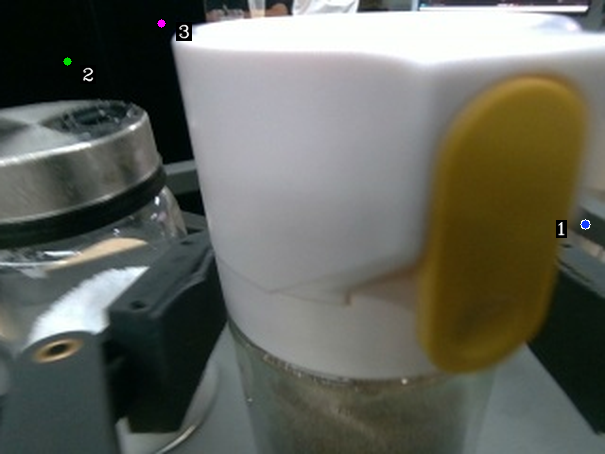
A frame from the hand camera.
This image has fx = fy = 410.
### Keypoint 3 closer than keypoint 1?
Nope

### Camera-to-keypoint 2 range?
Approximately 123 cm.

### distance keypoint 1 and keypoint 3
120 cm or so.

